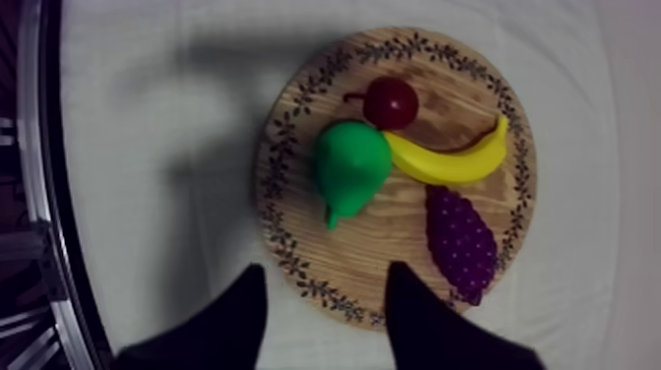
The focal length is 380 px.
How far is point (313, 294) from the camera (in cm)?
34.3
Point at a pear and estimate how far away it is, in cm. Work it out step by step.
Location: (352, 148)
Opposite edges: (341, 122), (363, 205)
Size in pixels = sqrt((363 - 341)^2 + (205 - 122)^2) = 86 px
Actual size ≈ 7.2 cm
Depth = focal length * actual size / size in pixels = 380 * 7.2 / 86 = 31.8 cm
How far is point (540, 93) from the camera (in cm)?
39.8
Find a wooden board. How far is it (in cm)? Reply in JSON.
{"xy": [333, 262], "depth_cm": 35.0}
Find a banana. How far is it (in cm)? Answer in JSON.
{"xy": [437, 168], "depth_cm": 33.6}
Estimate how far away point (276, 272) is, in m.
0.344
